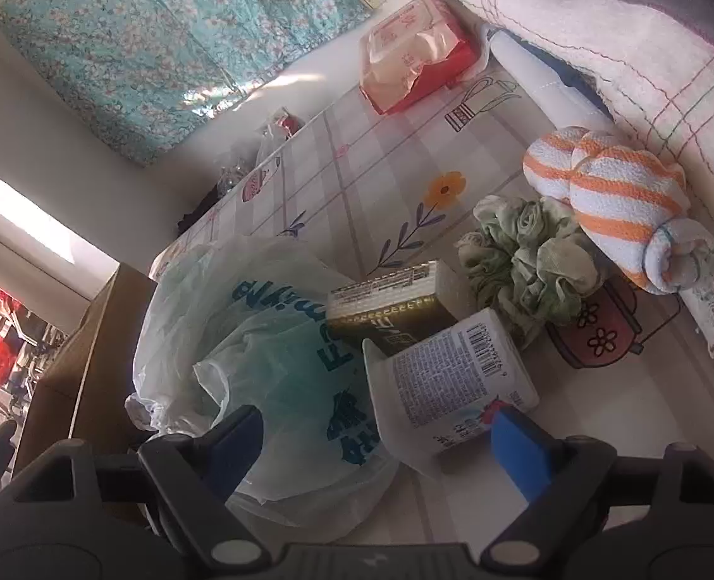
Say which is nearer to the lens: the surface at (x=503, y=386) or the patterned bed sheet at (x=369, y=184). surface at (x=503, y=386)
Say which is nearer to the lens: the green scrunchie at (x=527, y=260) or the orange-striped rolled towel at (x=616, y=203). orange-striped rolled towel
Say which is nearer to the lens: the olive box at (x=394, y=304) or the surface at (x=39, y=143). olive box at (x=394, y=304)
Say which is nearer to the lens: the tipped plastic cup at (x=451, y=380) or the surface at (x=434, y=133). tipped plastic cup at (x=451, y=380)
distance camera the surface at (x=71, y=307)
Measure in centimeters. 167.7
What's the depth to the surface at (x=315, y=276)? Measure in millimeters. 301
